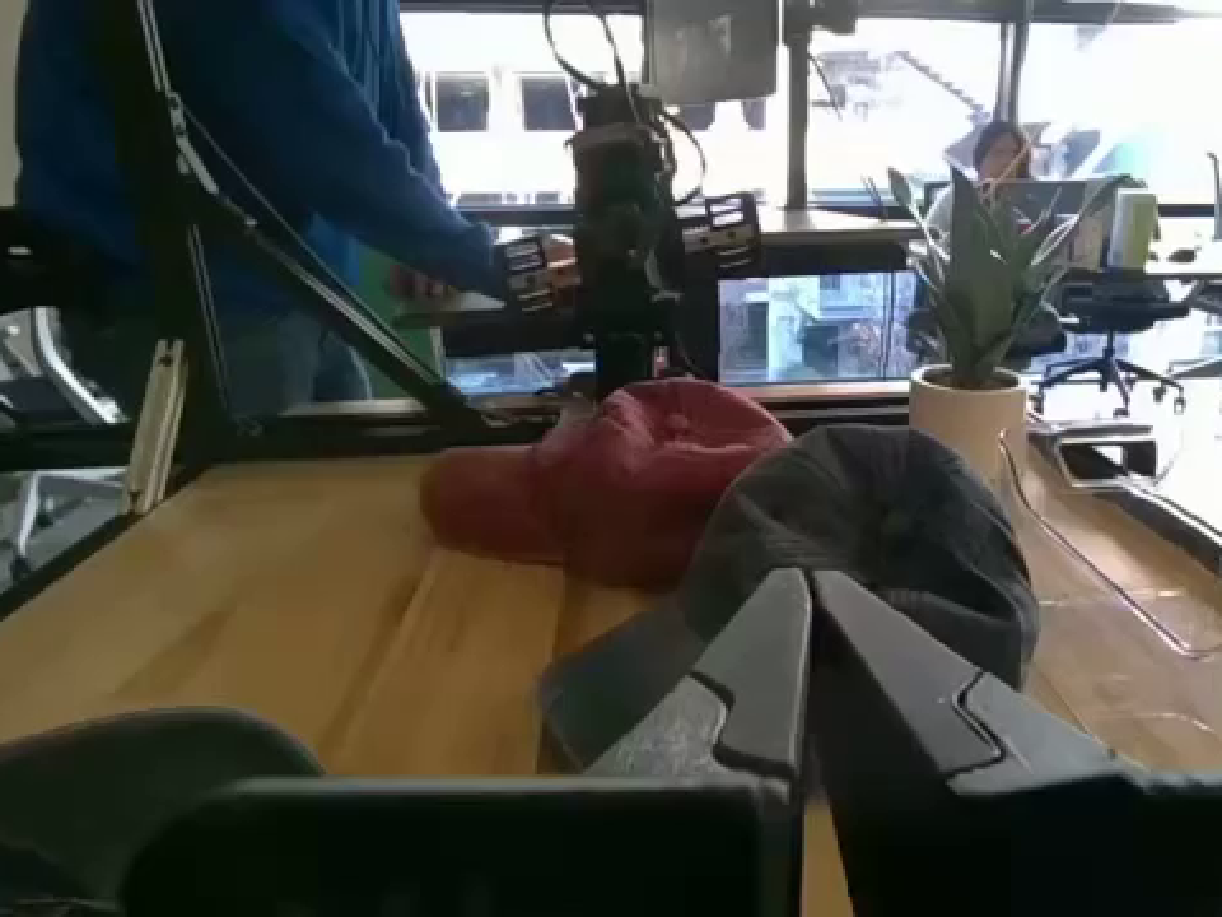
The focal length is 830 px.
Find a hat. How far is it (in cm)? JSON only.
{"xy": [591, 500], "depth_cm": 50.4}
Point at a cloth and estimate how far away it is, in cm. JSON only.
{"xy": [294, 72], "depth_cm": 69.5}
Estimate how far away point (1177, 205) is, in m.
3.444
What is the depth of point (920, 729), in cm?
6.5
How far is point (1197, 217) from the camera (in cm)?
348.4
